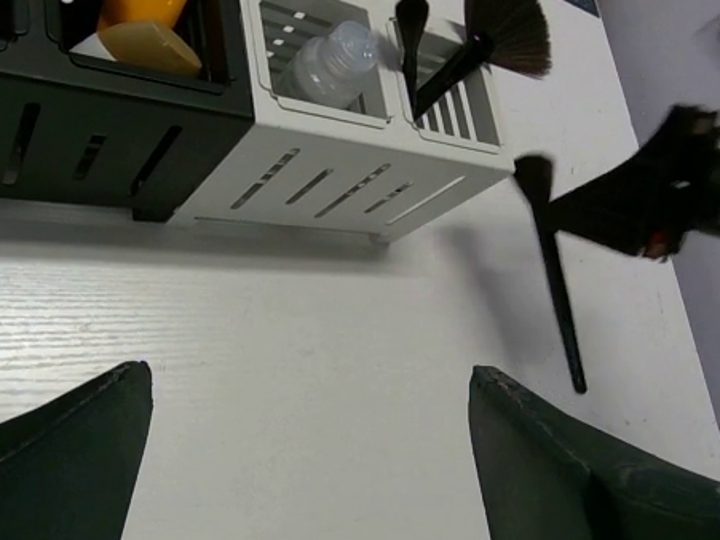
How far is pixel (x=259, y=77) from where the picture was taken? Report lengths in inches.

Its depth is about 12.1 in.

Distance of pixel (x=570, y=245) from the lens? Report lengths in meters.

That's 0.663 m.

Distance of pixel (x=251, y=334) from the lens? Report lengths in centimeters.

Depth: 40.8 cm.

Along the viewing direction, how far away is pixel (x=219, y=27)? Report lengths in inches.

It's 12.1 in away.

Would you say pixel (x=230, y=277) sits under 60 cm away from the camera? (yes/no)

Yes.

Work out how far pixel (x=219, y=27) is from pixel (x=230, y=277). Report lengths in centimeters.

roughly 16.2 cm

